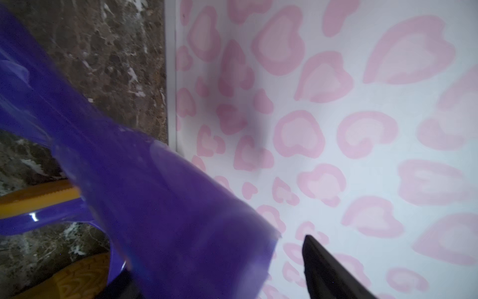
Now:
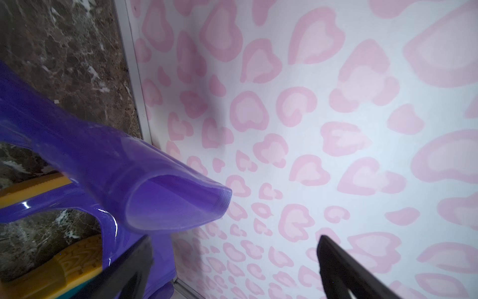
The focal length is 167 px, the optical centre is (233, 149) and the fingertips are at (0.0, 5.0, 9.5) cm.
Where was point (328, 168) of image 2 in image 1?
[401, 218]
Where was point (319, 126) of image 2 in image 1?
[397, 163]
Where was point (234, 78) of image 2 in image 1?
[287, 94]
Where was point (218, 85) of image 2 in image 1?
[265, 100]
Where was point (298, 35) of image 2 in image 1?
[383, 48]
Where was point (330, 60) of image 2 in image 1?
[427, 81]
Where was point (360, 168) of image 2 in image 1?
[454, 226]
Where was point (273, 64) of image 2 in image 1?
[341, 82]
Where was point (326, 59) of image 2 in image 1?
[420, 81]
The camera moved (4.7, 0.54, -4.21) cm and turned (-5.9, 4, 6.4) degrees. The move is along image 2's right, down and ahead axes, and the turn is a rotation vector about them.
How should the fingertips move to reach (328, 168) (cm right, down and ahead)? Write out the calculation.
Same point in image 1: (401, 218)
Lens distortion: small
Corrected for the turn = (401, 218) rotated by (5.9, -4, -6.4) degrees = (380, 178)
Disparity in x = 380 - 328 = 52 px
Pixels from centre = 380 - 233 = 147 px
Depth = (focal length * move right - pixels from centre * move ahead) / disparity = (167 * 4.7 - 147 * (-4.21)) / 52 = (784.9 - (-618.87)) / 52 = 1403.77 / 52 = 27.0 cm
Right of the camera: about 15.4 cm
Down from the camera: about 2.9 cm
From the fingertips = (right, down, depth) - fingertips = (15.4, 2.9, 27.0) - (0.0, 5.0, 9.5) = (15.4, -2.1, 17.5) cm
Would the fingertips close on that exact spot? no
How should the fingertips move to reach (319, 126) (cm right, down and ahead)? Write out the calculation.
Same point in image 1: (397, 163)
Lens distortion: small
Corrected for the turn = (397, 163) rotated by (5.9, -4, -6.4) degrees = (375, 129)
Disparity in x = 375 - 319 = 56 px
Pixels from centre = 375 - 233 = 142 px
Depth = (focal length * move right - pixels from centre * move ahead) / disparity = (167 * 4.7 - 142 * (-4.21)) / 56 = (784.9 - (-597.82)) / 56 = 1382.72 / 56 = 24.7 cm
Right of the camera: about 12.8 cm
Down from the camera: about -3.1 cm
From the fingertips = (right, down, depth) - fingertips = (12.8, -3.1, 24.7) - (0.0, 5.0, 9.5) = (12.8, -8.1, 15.2) cm
Would the fingertips close on that exact spot? no
